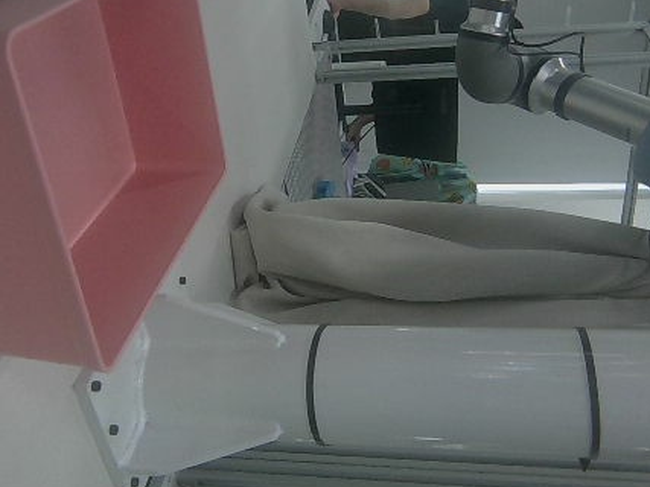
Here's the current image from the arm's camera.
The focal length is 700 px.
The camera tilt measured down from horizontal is 9°.
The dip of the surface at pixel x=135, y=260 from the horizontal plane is 90°.
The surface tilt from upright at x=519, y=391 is 2°.
